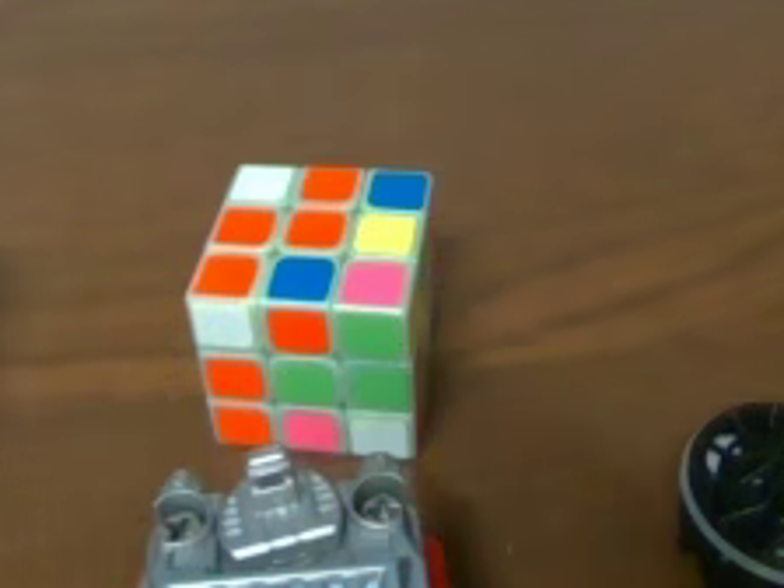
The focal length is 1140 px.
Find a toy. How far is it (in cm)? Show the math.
Location: (306, 292)
Endpoints: (187, 299), (424, 315)
Span in the image = √((424 - 187)² + (315 - 299)²) = 238 px
Physical span ≈ 5.8 cm
Distance = focal length × physical span / span in the image = 1140 × 5.8 / 238 = 27.8 cm
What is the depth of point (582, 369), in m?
0.323
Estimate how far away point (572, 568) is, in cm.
27.1
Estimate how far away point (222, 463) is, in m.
0.304
